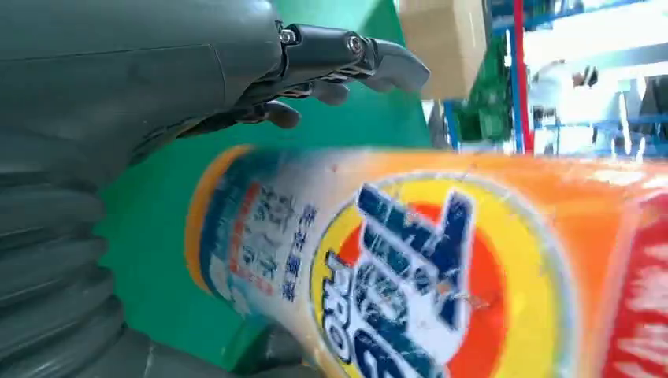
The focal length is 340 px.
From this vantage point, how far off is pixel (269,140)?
35.4 centimeters
